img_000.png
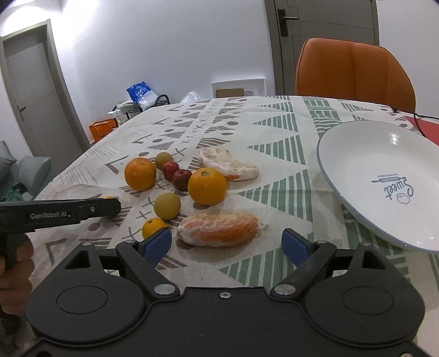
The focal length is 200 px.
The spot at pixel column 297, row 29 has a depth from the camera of 1133 mm.
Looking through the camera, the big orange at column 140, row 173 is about 225 mm away.
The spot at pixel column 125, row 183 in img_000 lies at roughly 259 mm from the camera.
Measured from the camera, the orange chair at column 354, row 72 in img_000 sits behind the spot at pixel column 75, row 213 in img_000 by 410 mm.
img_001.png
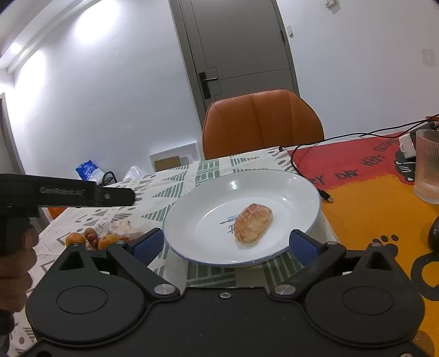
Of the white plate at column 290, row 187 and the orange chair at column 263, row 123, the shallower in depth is the white plate.
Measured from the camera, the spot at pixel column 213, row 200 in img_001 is 329 mm away.
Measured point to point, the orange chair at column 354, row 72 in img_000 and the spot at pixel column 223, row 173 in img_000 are 676 mm apart.
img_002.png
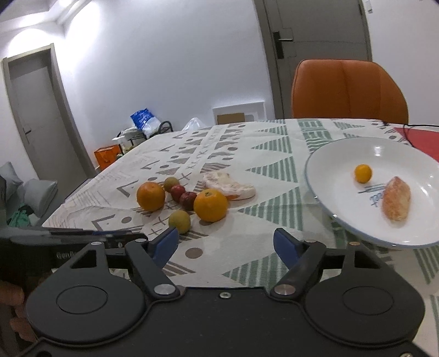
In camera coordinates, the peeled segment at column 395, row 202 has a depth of 156 mm.
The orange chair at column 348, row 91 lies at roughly 605 mm from the camera.
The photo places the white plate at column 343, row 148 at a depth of 250 mm.
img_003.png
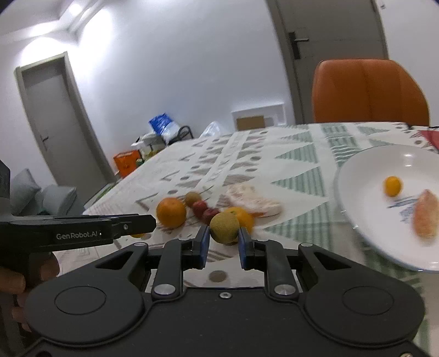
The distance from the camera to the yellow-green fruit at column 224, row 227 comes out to 131 mm.
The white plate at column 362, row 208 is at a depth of 181 mm.
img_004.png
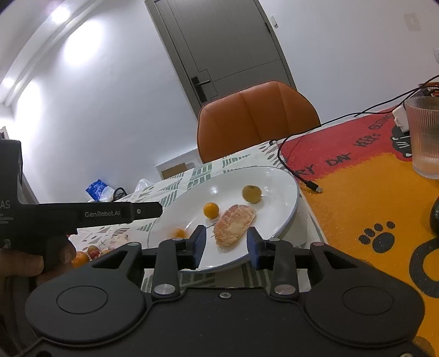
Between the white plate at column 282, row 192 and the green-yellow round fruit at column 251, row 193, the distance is 48 mm.
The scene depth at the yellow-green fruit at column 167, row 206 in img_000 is 187 mm.
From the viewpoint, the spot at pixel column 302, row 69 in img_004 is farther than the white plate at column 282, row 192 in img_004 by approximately 974 mm.
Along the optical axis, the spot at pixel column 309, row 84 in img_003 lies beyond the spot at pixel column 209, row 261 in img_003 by 1166 mm.
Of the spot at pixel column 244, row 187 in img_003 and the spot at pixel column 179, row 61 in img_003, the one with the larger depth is the spot at pixel column 179, row 61 in img_003.
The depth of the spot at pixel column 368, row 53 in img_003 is 1022 mm.
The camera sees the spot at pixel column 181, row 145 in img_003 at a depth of 579 mm.
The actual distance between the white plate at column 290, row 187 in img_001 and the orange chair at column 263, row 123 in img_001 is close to 566 mm.
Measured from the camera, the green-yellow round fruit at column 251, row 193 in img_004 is 281 mm away.
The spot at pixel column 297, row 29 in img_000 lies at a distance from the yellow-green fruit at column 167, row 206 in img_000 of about 1596 mm.
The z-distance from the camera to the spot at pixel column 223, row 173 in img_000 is 218 mm.
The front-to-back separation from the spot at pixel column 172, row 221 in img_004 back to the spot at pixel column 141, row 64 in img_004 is 1159 mm.
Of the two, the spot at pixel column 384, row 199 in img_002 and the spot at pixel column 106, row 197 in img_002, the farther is the spot at pixel column 106, row 197 in img_002.
